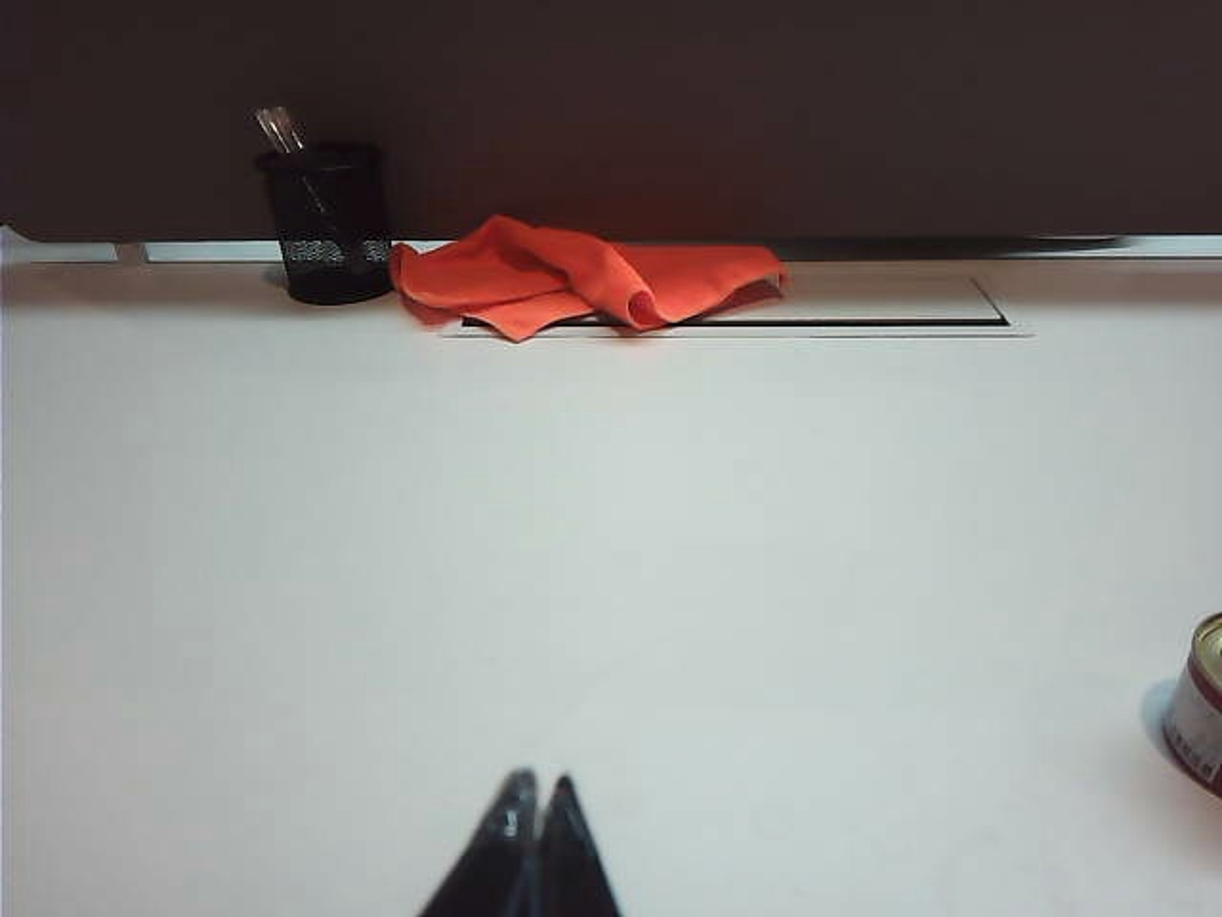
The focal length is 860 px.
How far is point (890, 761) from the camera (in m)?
0.29
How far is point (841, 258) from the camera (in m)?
0.73
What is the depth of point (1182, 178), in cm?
65.6
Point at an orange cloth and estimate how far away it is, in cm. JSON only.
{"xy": [516, 276], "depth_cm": 67.9}
